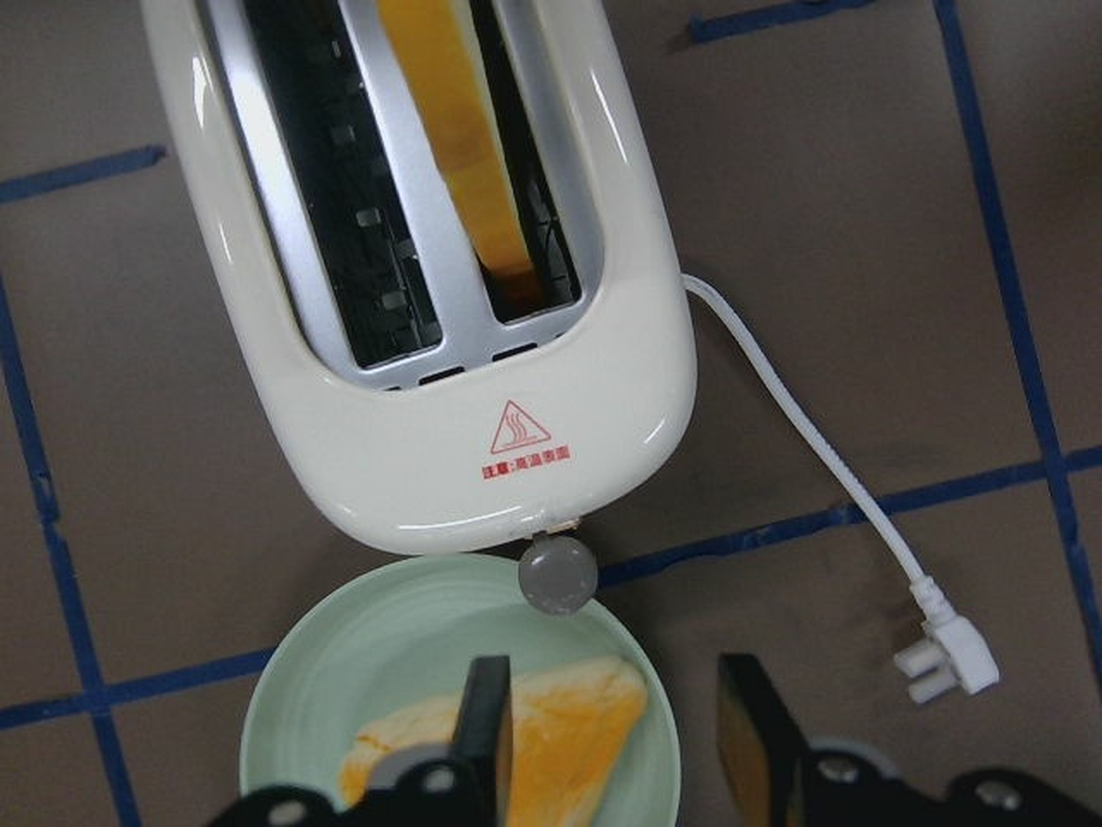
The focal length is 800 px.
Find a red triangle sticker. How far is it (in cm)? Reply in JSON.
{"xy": [519, 431], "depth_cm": 22.3}
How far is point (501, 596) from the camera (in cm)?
37.4
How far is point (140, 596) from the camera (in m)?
0.38
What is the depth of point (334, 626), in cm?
36.7
